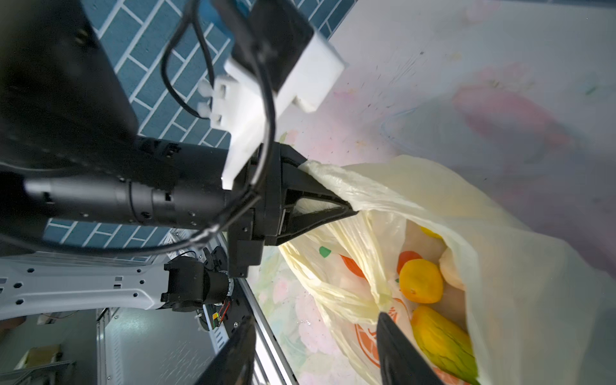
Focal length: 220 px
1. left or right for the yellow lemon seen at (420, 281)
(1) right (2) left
1
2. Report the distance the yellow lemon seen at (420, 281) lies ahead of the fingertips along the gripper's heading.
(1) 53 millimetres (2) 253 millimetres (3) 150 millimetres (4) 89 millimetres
3
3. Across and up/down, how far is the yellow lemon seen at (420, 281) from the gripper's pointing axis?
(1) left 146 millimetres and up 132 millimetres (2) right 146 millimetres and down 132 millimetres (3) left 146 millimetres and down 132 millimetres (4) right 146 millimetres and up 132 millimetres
2
